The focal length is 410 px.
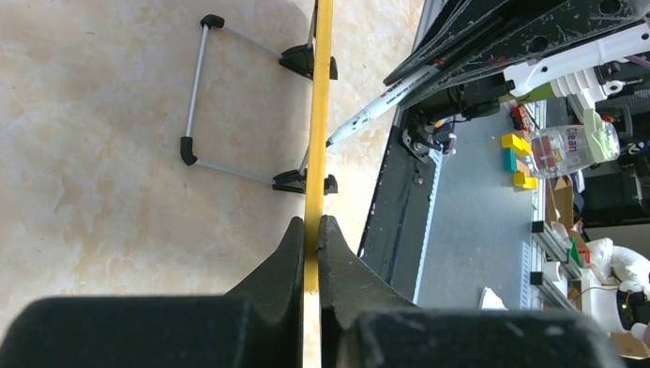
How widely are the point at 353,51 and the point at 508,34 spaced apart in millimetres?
382

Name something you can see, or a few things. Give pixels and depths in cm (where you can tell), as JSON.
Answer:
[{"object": "wire stand", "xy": [196, 89]}, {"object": "marker", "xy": [379, 106], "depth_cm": 23.9}]

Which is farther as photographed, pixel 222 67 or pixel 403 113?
pixel 403 113

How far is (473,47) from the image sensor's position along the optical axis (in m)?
0.219

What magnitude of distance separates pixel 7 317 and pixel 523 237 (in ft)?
2.941

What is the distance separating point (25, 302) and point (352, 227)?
1.102 feet

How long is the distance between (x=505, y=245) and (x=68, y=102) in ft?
2.537

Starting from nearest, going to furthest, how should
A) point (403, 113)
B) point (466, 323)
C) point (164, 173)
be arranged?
point (466, 323) → point (164, 173) → point (403, 113)

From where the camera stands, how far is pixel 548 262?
950mm

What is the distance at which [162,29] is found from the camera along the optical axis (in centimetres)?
36.0

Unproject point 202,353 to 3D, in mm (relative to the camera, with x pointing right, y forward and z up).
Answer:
(-9, 31, -13)

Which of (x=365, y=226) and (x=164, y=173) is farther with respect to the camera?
(x=365, y=226)

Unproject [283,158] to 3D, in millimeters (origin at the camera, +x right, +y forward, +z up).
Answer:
(-45, 442, 28)

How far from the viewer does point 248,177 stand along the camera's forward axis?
401 mm

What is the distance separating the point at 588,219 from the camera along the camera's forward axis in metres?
3.996

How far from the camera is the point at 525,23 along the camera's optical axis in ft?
0.655

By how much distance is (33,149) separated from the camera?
0.275 meters

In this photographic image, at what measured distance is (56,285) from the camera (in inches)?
10.76
